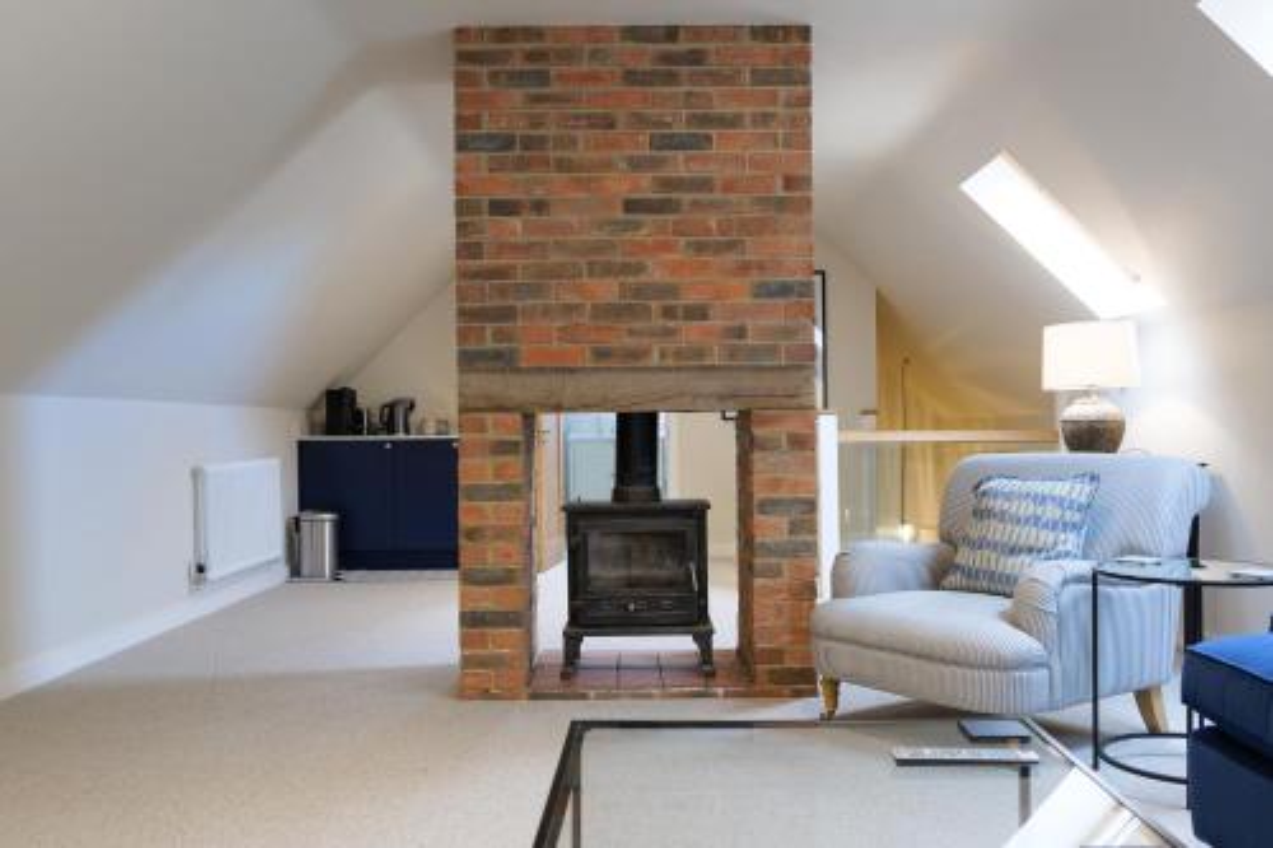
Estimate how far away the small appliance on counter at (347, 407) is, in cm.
774.2
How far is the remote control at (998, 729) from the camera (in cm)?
243.9
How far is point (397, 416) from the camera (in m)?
7.689
